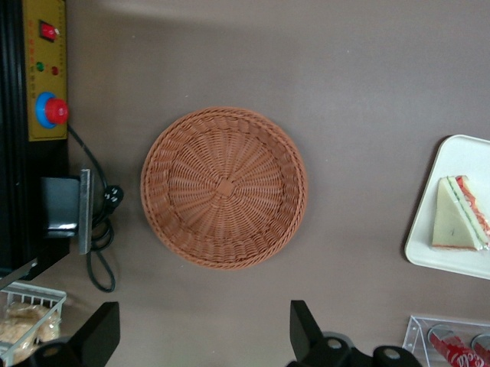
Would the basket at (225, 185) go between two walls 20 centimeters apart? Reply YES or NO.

NO

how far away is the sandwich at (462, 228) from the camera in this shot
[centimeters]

In this image, the depth of the sandwich at (462, 228) is roughly 51.3 centimeters.

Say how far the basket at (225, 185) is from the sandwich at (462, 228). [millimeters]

The segment joining the basket at (225, 185) and the sandwich at (462, 228) has a length of 423 millimeters.

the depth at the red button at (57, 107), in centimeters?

From where the picture was taken, the red button at (57, 107) is about 46.9 centimeters away.

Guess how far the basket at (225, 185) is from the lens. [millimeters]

The camera is separated from the basket at (225, 185) by 552 millimeters.

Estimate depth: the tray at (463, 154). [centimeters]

Seen from the camera, the tray at (463, 154) lies at a depth of 55.6 centimeters.

